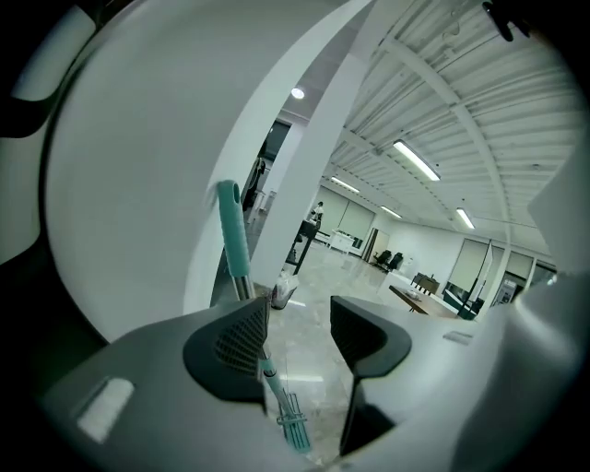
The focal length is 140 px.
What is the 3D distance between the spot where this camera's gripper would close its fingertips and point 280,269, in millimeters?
979

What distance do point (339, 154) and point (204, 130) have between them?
4.192 meters

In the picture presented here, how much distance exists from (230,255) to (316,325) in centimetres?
146.1

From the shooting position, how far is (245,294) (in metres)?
0.149

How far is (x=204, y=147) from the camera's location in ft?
0.306

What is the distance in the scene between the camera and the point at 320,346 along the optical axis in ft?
3.302

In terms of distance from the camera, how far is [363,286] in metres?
2.902

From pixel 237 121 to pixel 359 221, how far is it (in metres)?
5.494

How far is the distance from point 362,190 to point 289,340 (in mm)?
4790

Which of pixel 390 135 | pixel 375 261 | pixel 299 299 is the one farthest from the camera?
pixel 375 261

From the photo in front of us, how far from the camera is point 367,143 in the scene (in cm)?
243.2

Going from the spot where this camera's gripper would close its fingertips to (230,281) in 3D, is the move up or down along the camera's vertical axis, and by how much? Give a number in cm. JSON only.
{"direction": "down", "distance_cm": 30.0}

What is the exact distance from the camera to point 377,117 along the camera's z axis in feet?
5.458

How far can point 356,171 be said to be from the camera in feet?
13.056

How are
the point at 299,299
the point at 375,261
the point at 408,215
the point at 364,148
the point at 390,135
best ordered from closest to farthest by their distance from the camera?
the point at 299,299 → the point at 390,135 → the point at 364,148 → the point at 408,215 → the point at 375,261

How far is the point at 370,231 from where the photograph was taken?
16.620 ft

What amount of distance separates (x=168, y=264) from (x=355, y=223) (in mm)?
5462

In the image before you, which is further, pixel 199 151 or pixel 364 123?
pixel 364 123

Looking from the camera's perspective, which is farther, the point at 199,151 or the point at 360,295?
the point at 360,295

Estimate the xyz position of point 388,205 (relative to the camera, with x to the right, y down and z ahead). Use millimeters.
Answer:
(3268, -983, 4399)

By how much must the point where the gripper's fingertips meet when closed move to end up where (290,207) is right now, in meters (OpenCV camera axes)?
(-0.050, -0.227, 0.851)

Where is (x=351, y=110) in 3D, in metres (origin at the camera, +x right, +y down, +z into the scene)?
(0.920, -2.063, 1.798)

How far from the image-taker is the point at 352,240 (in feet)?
16.645

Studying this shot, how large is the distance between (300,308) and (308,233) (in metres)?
0.847

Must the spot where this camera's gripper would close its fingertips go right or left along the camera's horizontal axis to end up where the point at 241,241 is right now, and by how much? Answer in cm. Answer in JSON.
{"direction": "left", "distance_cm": 6.4}

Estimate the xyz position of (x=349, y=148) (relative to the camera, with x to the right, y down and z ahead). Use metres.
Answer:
(1.301, -2.063, 3.001)

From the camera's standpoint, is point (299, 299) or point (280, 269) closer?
point (280, 269)
